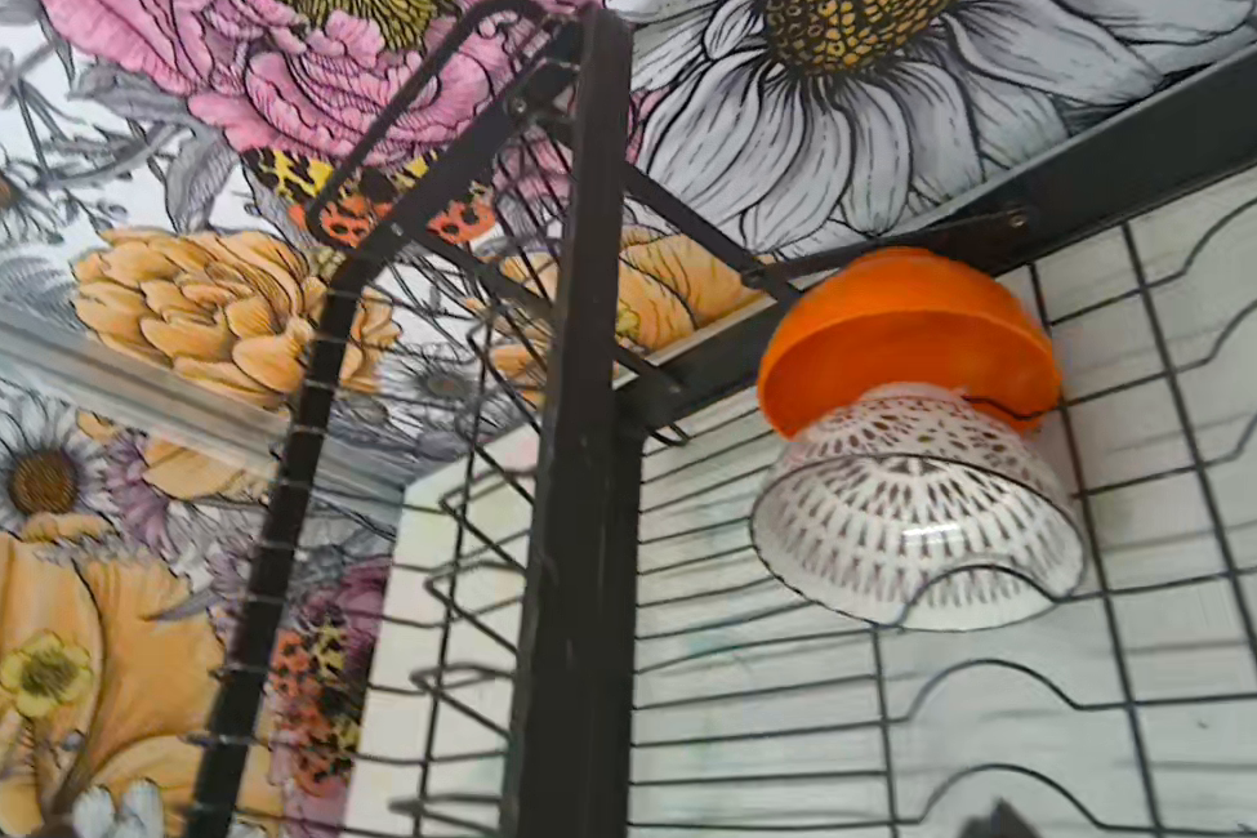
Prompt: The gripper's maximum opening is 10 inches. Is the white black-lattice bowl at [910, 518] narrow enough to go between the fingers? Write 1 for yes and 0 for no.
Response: 1

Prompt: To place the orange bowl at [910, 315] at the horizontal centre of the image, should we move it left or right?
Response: left

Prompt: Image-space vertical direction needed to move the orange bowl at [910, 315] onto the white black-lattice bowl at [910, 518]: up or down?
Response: down

